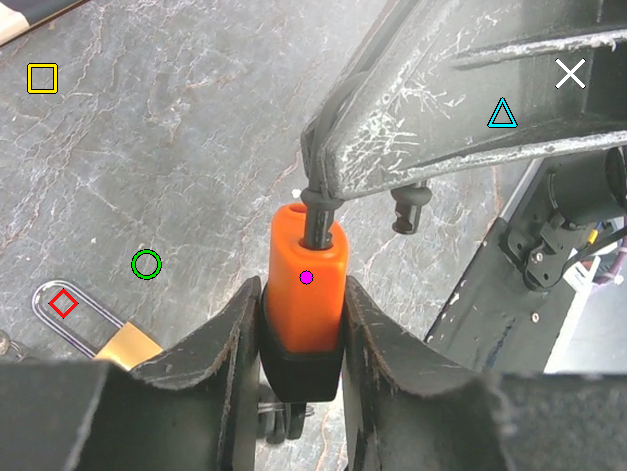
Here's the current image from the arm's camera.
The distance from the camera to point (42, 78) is 25.1 cm.
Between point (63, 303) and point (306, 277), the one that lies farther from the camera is point (63, 303).
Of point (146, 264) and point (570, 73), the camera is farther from point (146, 264).
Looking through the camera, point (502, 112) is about 10.0 cm away.
